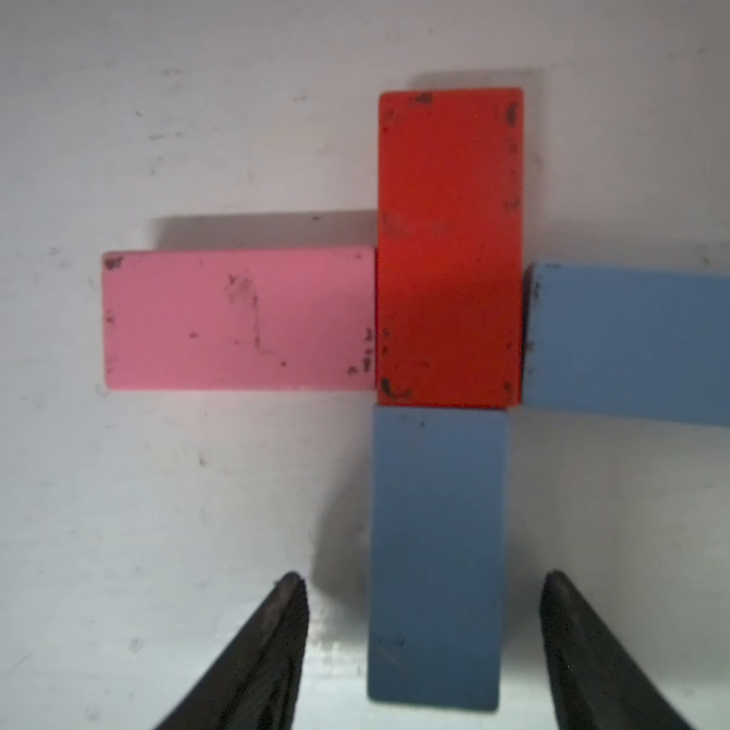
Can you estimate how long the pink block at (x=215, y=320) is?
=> It comes to about 0.058 metres.
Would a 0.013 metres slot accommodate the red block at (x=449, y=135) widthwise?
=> No.
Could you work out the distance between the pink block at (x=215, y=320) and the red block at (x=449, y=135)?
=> Approximately 0.060 metres.
